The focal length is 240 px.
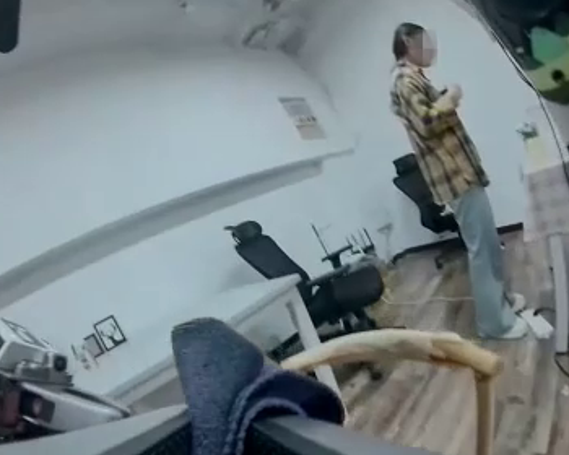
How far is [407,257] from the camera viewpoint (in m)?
2.932

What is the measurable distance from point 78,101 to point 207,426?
2.153 meters

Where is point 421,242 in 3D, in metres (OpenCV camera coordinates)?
(1.623, 0.123, 2.881)

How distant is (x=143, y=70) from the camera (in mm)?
1750

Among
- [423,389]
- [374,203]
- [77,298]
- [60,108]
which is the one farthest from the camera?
[374,203]

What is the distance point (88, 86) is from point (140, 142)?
0.650 m

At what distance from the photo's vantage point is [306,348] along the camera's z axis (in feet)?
2.996

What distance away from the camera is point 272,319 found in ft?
6.167

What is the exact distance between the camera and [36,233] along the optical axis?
98.5cm

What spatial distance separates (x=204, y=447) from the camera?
6.1 centimetres

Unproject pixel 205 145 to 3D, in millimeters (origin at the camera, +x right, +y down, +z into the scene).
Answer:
(-578, -652, 1860)

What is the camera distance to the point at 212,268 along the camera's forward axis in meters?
1.697

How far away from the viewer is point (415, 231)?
9.538 feet

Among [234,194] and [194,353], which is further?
[234,194]

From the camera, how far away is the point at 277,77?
2.683m

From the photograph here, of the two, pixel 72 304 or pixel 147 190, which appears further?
pixel 147 190

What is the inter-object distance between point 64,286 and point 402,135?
332.0 cm

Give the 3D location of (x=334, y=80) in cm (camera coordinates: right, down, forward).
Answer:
(64.0, -177.8, 298.1)

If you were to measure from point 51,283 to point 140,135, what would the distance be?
117.0 centimetres

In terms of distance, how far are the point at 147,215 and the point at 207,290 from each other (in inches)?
26.40

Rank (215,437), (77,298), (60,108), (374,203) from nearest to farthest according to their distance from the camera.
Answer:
(215,437)
(77,298)
(60,108)
(374,203)

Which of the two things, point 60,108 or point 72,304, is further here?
point 60,108

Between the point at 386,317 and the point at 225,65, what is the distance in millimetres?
2639
